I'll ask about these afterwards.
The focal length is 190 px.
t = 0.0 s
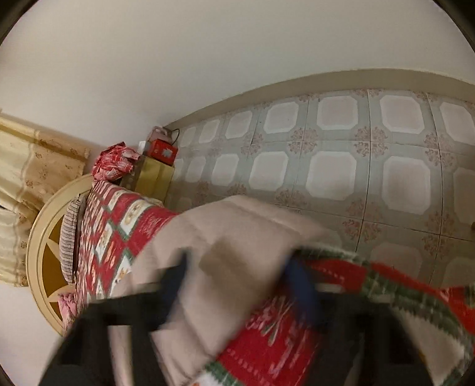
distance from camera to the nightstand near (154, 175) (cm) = 132
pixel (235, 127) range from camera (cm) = 111
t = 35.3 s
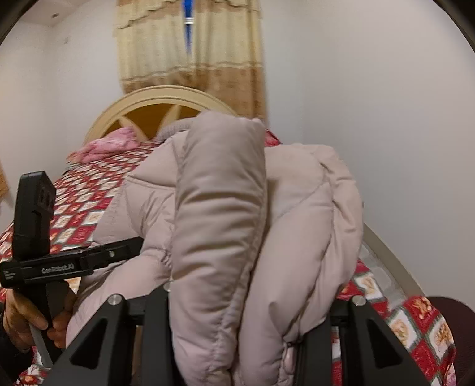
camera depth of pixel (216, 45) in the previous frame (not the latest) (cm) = 62
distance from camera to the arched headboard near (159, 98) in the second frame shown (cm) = 150
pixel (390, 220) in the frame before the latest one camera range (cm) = 46
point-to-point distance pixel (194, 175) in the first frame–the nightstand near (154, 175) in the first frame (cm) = 36
